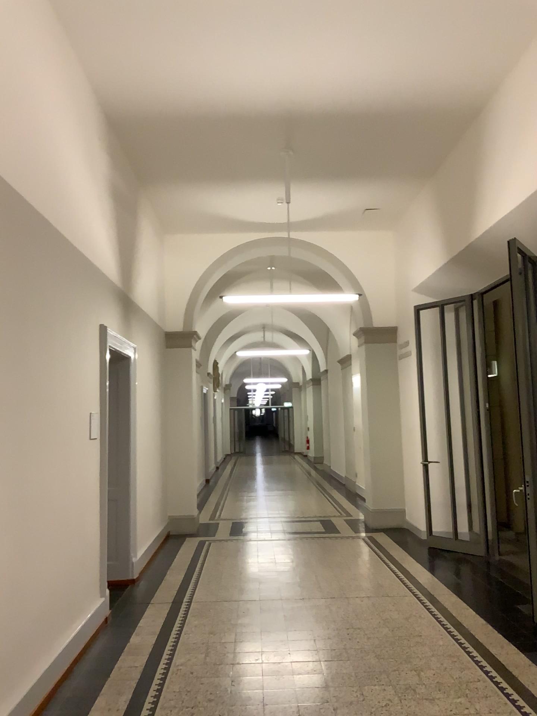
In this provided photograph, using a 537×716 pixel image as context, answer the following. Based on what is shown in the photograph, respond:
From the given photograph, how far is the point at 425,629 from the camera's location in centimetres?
449

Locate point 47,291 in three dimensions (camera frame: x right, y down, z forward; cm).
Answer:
(-142, -38, 384)

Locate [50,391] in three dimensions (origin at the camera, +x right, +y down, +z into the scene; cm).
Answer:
(-139, 27, 382)

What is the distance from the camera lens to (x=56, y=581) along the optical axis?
3836 mm

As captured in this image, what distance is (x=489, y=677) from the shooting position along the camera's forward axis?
3.70m

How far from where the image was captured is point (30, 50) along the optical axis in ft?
12.0

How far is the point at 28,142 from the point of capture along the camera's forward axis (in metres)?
3.51

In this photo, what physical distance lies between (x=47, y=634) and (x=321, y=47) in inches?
183

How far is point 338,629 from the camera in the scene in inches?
178

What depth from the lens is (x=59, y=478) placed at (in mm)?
3945

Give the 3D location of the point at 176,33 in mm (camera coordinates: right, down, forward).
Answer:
(-678, -2356, 4426)

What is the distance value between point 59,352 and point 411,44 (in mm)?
3558

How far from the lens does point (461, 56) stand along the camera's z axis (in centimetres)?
485

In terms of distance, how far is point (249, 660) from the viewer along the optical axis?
402cm
